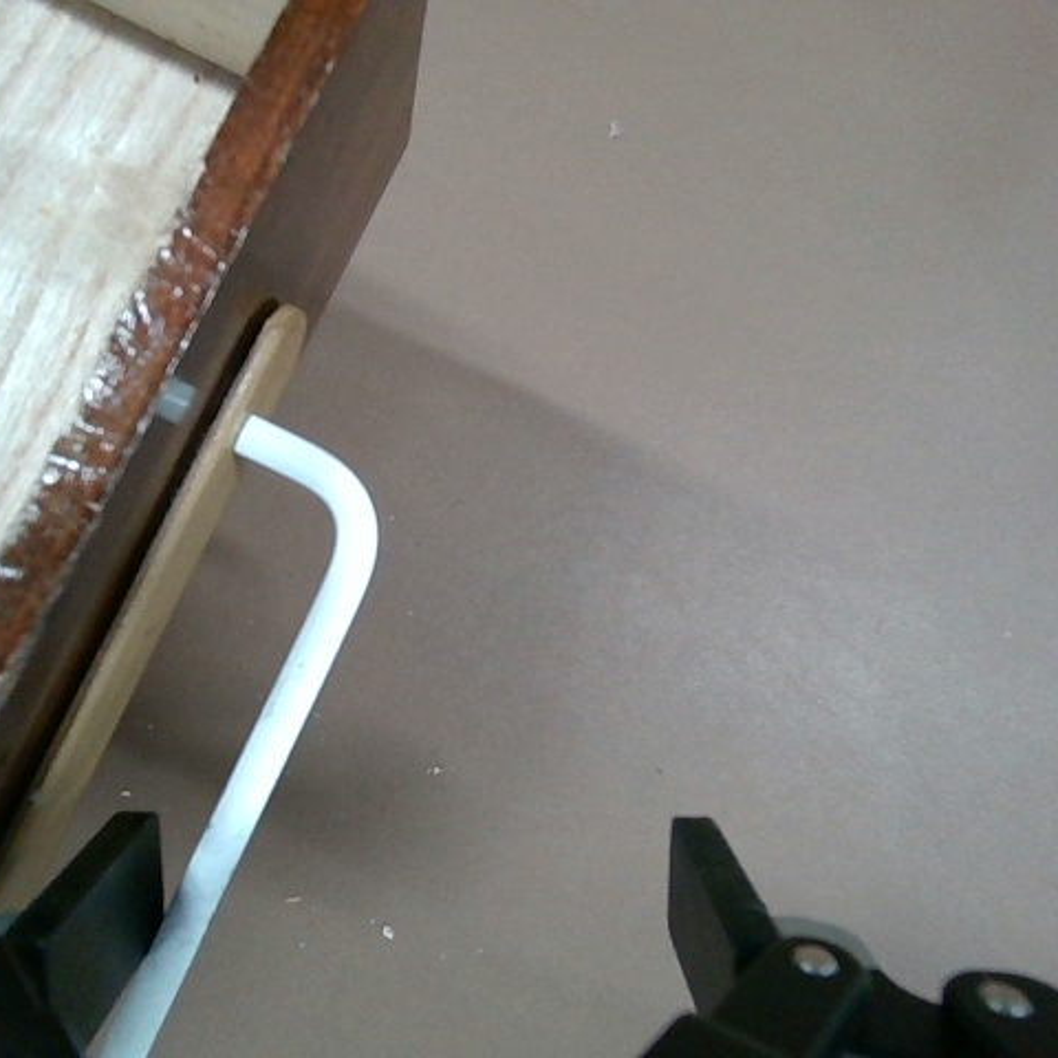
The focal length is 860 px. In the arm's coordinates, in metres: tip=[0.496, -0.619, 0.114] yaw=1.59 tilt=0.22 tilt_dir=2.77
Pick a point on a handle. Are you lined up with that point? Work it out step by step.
Handle: pixel (300, 664)
Where the gripper would land: (412, 765)
Offset right in the picture: about -0.020 m
Offset up in the picture: about 0.038 m
Picture right, in the arm's axes = (cos(yaw), sin(yaw)) = (cos(1.59), sin(1.59)) = (-0.019, 1.000)
Picture up, in the arm's axes = (-sin(yaw), cos(yaw)) = (-1.000, -0.019)
Move = offset right * picture right + offset up * picture up = -0.020 * (-0.019, 1.000) + 0.038 * (-1.000, -0.019) = (-0.038, -0.021) m
Goal = tip + move = (0.496, -0.619) + (-0.038, -0.021) = (0.458, -0.640) m
Length of the move = sqrt((-0.038)^2 + (-0.021)^2) = 0.043 m
Lined up (within 0.02 m)? 0.043 >= 0.02, so no
